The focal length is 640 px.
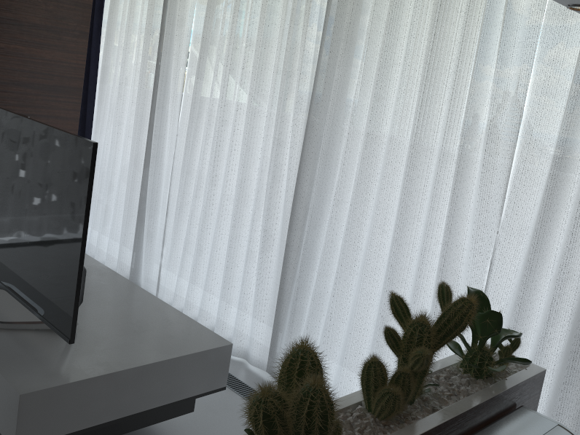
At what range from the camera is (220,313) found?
375cm

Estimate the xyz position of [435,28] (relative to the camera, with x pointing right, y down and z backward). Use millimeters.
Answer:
(606, -790, -2638)

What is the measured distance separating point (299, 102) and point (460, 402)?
2.12 m

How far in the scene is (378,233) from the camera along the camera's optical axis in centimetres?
295

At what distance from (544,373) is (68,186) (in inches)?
62.9

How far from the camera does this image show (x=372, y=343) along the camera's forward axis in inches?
117

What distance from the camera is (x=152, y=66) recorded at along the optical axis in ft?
13.8

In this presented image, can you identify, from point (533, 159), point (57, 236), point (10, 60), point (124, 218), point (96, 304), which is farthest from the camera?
point (124, 218)

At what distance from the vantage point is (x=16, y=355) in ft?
7.45

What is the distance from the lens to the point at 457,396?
5.02 feet

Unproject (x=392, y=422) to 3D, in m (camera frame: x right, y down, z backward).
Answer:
(0.20, 0.40, -1.30)

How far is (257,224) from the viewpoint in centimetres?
355

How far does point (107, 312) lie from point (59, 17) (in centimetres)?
154

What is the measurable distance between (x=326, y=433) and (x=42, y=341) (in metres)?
1.65

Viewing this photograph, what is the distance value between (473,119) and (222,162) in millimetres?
1643

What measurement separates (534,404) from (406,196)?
4.06 feet

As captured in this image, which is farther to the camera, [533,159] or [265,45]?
[265,45]

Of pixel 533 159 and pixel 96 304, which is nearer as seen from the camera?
pixel 533 159

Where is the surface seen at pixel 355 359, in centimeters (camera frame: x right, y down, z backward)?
(31, 67, -308)

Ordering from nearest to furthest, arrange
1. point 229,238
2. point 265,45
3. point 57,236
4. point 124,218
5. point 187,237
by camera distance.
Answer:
point 57,236
point 265,45
point 229,238
point 187,237
point 124,218

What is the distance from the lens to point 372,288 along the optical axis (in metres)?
3.01

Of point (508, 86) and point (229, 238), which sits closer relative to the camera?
point (508, 86)

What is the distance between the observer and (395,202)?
292cm
